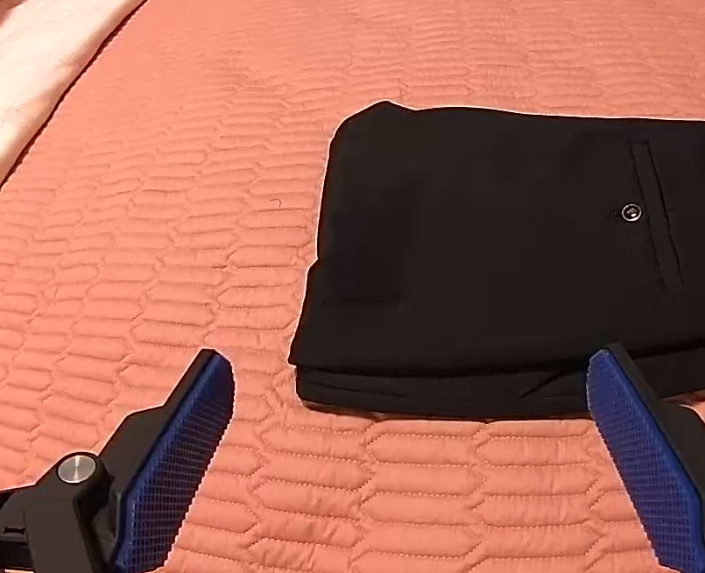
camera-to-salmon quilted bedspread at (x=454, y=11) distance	24.0 inches.
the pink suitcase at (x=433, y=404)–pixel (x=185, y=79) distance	Not in the image.
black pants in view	Yes.
